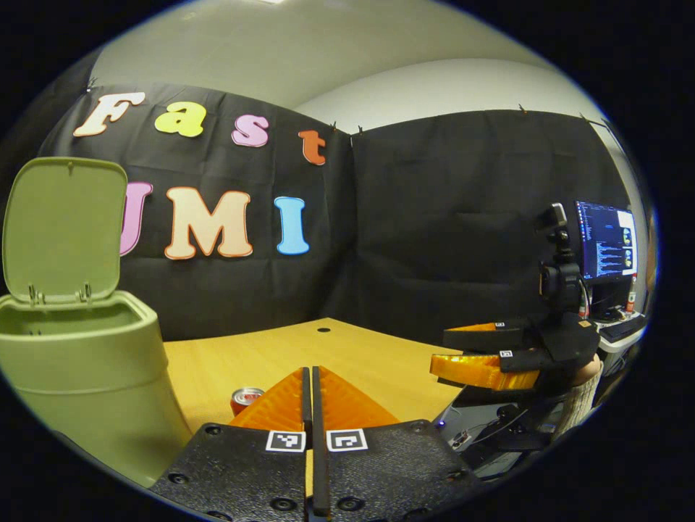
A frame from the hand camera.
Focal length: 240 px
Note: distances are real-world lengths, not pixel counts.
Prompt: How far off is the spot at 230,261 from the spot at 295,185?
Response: 494 mm

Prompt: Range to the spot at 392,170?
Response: 1114 mm

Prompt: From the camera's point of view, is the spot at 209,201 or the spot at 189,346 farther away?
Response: the spot at 209,201

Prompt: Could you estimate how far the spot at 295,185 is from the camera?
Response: 975 mm

